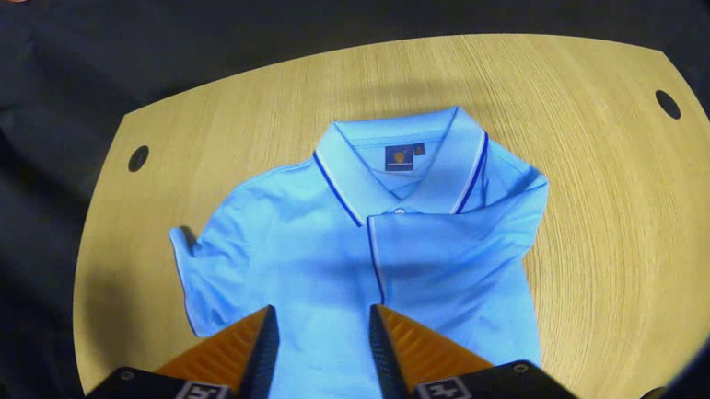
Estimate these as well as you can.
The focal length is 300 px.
What's the depth to the surface at x=459, y=172? Use a full sentence.
=> The photo places the surface at x=459, y=172 at a depth of 261 mm.
Report the point-to-point distance between the surface at x=451, y=117 and the surface at x=459, y=172. Reply in plain English.
=> Straight-line distance, the surface at x=451, y=117 to the surface at x=459, y=172: 71 mm.
What's the distance from my viewpoint to the surface at x=327, y=192? Use a full sentence.
=> The surface at x=327, y=192 is at a depth of 291 mm.
Work out how far the surface at x=451, y=117 is from the camera's viewpoint. Use a full sentence.
=> From where the picture was taken, the surface at x=451, y=117 is about 284 mm away.
Find the distance between the surface at x=295, y=42 and the camera. Use a full sentence.
=> Relative to the camera, the surface at x=295, y=42 sits at a depth of 351 mm.
how far apart the surface at x=295, y=42 and the surface at x=160, y=151
Use a full sentence.
=> distance from the surface at x=295, y=42 to the surface at x=160, y=151 is roughly 288 mm
Say which is more distant from the camera: the surface at x=224, y=210 or the surface at x=160, y=151. Use a full sentence.
=> Ranking the surface at x=224, y=210 and the surface at x=160, y=151 by depth, the farther comes out as the surface at x=160, y=151.
Give me the depth of the surface at x=83, y=258. Use a full sentence.
=> Relative to the camera, the surface at x=83, y=258 sits at a depth of 358 mm.
